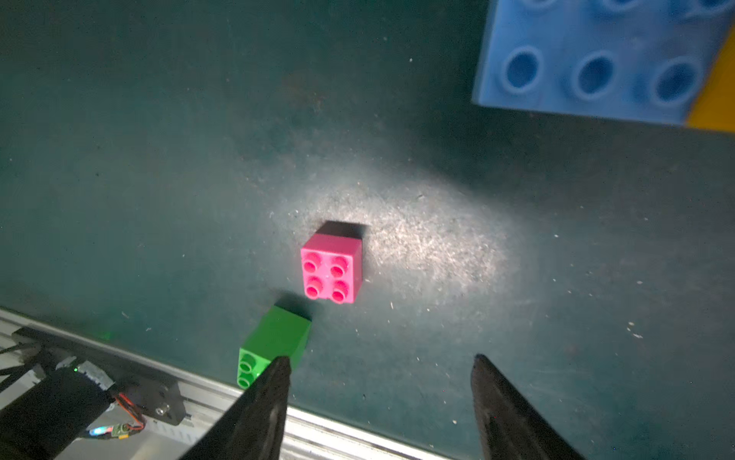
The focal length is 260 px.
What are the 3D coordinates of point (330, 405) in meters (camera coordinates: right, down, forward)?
(-0.037, 0.151, 0.235)

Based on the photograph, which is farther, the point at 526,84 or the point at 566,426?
the point at 566,426

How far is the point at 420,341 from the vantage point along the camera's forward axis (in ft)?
0.600

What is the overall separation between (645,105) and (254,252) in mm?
199

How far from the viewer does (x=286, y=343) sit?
0.583ft

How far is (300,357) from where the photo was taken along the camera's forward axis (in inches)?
7.90

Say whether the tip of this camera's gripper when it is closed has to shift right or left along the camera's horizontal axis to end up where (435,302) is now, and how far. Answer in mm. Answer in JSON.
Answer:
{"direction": "right", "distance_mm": 41}

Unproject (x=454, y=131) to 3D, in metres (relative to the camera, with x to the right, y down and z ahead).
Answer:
(0.041, -0.044, 0.127)

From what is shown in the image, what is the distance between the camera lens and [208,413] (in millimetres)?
283

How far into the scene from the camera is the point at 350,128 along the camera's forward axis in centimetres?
13.8

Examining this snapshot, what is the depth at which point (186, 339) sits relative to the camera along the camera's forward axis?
0.242m

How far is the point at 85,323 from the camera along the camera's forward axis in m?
0.271

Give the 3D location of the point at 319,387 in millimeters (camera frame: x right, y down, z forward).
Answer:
(-46, 132, 228)

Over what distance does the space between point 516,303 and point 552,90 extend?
0.124m

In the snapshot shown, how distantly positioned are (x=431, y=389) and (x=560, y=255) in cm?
13.0

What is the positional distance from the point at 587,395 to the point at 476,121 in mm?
183

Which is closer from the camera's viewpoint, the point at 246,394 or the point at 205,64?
the point at 246,394

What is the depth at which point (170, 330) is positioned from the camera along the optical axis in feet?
0.797

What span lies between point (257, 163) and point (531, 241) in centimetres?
16.4

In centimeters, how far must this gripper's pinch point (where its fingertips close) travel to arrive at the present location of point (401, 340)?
9.7

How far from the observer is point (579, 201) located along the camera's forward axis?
5.01 inches

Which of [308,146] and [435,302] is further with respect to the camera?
[435,302]

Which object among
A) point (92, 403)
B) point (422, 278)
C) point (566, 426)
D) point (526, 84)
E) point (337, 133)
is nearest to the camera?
point (526, 84)

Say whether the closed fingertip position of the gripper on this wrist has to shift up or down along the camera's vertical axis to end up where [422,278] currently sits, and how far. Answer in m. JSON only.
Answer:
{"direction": "up", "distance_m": 0.021}

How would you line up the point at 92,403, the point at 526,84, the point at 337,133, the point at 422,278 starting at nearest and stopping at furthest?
the point at 526,84 < the point at 337,133 < the point at 422,278 < the point at 92,403

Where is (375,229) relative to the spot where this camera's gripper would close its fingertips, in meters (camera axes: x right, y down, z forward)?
(0.002, -0.049, 0.062)

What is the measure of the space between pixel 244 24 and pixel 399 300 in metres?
0.170
